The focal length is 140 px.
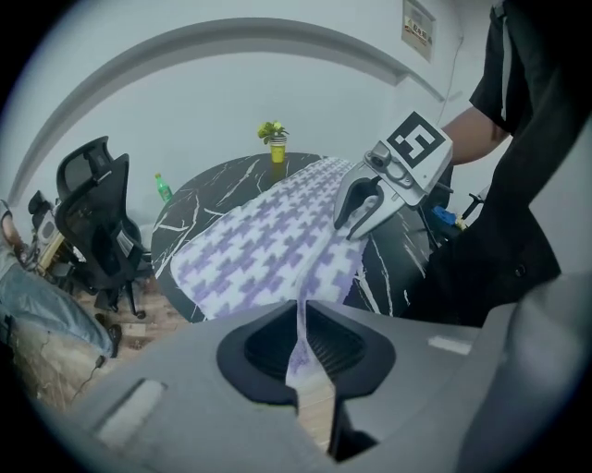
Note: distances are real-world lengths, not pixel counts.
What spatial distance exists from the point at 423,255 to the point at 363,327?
0.975ft

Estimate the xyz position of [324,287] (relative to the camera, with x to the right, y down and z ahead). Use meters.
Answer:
(0.036, 0.078, 0.184)

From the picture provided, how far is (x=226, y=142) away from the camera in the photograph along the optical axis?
0.766 metres

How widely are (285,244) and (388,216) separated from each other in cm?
16.4

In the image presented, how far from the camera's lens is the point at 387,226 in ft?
0.971

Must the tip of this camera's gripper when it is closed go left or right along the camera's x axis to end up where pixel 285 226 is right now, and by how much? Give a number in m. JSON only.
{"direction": "left", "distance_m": 0.033}

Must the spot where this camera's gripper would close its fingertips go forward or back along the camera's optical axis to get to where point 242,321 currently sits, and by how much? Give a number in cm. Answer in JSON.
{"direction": "back", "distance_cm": 4.2}

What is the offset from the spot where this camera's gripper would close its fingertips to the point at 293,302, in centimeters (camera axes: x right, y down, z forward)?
(-1.2, 0.1, -1.0)

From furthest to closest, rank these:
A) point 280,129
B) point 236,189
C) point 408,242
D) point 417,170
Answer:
point 280,129, point 236,189, point 408,242, point 417,170

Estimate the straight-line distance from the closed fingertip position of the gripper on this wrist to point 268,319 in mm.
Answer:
44

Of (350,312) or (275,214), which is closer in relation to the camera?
(350,312)

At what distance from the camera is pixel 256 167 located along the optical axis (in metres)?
0.485

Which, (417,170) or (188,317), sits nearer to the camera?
(417,170)

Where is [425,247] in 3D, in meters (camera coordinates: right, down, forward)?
(0.293, 0.035, 0.258)

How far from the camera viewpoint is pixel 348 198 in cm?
21.0

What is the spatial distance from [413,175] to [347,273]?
0.519ft

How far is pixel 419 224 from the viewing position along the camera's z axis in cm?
31.8

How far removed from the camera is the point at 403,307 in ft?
0.557

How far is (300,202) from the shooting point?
325 millimetres

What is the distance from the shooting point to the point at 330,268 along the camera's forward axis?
0.679 feet

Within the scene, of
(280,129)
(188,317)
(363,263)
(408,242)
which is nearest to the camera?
(188,317)

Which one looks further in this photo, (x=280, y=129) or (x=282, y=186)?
(x=280, y=129)

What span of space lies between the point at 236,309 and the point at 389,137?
28.7 cm

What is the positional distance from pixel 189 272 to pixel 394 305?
319 millimetres

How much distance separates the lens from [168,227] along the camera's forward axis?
25.2 centimetres

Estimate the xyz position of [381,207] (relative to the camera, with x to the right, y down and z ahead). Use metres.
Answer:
(0.117, -0.035, 0.179)

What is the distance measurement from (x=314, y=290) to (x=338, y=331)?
0.379 ft
